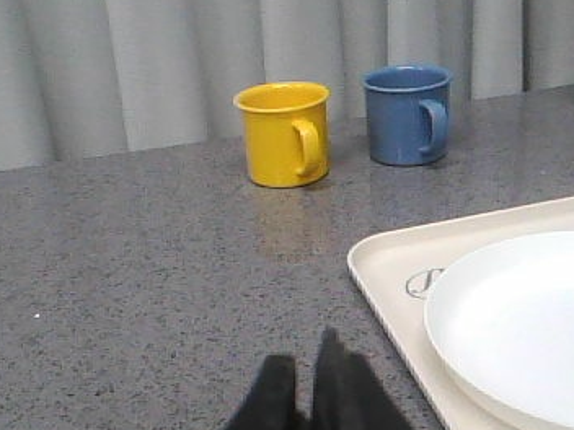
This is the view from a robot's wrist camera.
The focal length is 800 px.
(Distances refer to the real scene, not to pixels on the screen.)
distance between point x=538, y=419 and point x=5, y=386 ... 27 centimetres
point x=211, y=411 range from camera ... 39 centimetres
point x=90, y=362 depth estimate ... 44 centimetres
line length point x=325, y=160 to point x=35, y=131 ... 28 centimetres
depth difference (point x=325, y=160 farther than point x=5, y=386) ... 22 centimetres
